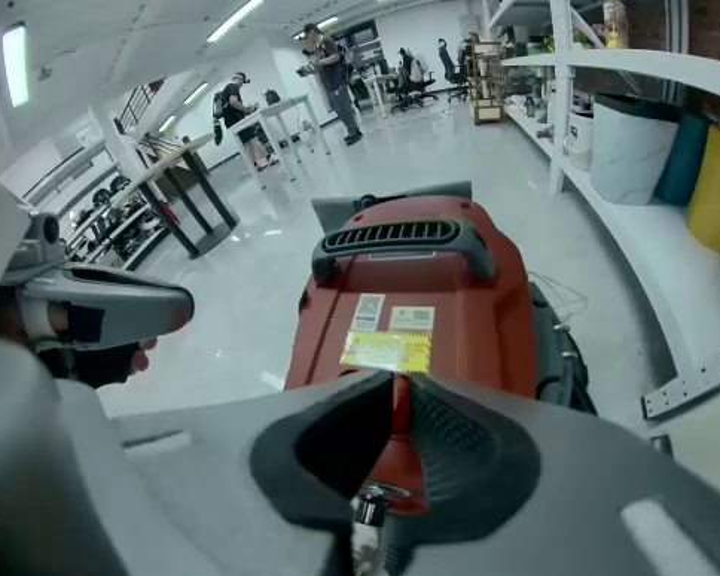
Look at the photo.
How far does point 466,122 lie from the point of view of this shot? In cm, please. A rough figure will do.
182 cm

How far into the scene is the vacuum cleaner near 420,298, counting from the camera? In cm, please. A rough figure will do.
15 cm

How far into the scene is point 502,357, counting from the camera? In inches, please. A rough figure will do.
5 in

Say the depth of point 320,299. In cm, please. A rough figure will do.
19 cm

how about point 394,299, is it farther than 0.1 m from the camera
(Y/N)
Y

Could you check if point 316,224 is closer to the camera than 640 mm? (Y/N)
N

